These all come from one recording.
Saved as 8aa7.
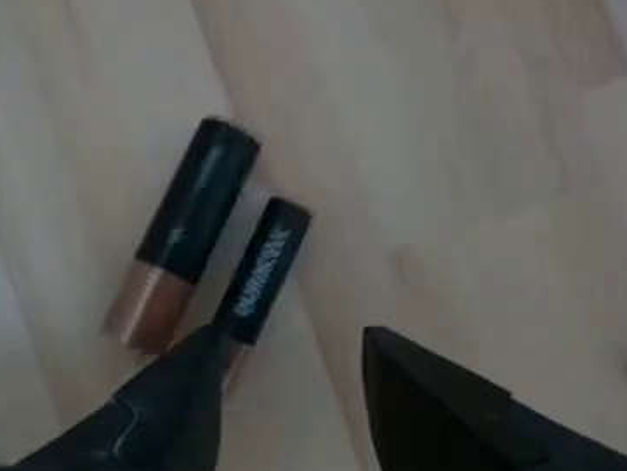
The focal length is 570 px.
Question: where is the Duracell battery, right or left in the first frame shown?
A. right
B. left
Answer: B

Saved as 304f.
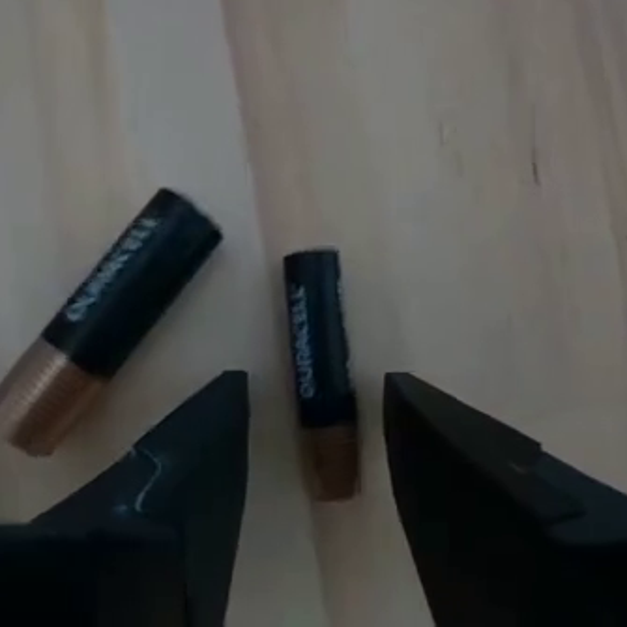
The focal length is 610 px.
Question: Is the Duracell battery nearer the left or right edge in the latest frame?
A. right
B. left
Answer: B

